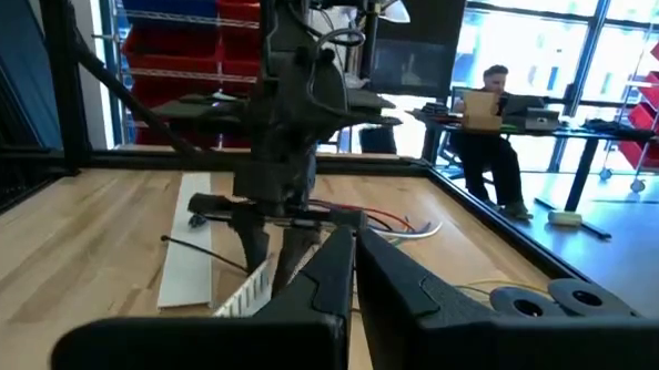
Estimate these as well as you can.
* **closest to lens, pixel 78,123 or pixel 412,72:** Pixel 78,123.
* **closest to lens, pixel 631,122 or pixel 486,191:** Pixel 486,191.
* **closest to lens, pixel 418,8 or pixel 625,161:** Pixel 418,8.
